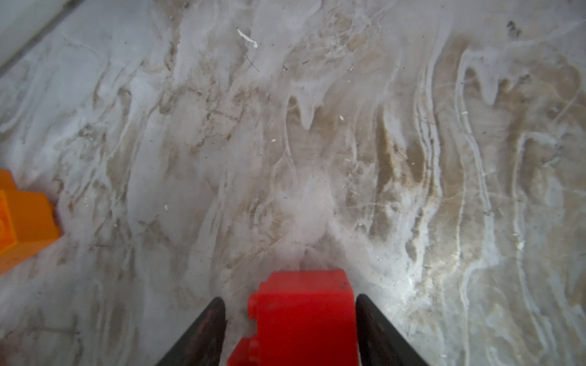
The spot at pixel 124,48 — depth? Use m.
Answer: The spot at pixel 124,48 sits about 0.142 meters away.
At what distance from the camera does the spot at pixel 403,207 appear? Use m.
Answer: Looks like 0.107 meters.
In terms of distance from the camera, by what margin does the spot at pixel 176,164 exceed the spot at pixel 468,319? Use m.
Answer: It's 0.030 meters farther away.
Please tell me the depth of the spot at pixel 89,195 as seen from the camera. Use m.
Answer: Roughly 0.135 meters from the viewpoint.
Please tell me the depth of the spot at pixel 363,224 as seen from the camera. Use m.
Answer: It's about 0.109 meters away.
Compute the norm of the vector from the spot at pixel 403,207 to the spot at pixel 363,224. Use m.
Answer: It comes to 0.022 meters.
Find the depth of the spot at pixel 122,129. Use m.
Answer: About 0.136 meters.
